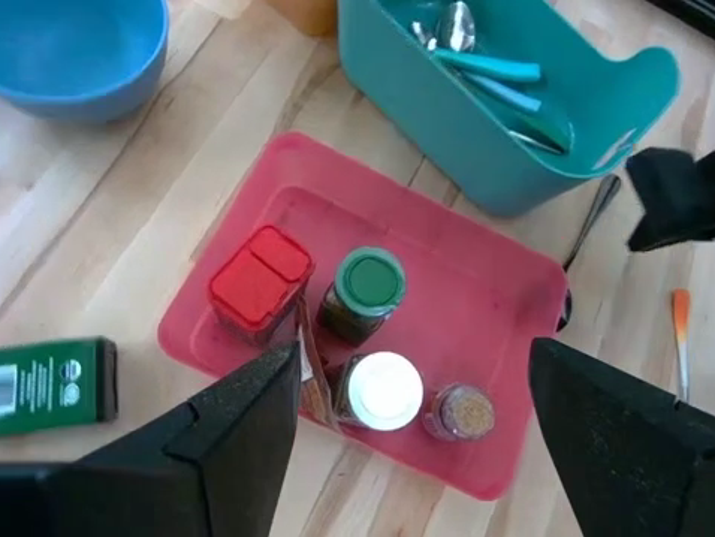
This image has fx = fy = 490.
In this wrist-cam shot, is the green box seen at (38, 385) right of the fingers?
No

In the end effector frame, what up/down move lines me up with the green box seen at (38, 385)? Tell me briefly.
A correction of 11.9 centimetres down.

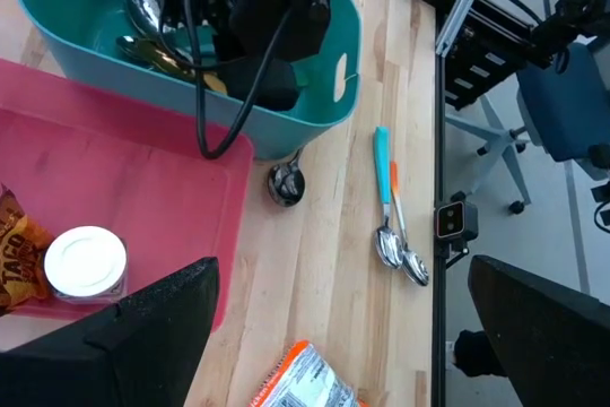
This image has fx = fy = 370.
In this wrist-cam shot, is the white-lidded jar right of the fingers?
No

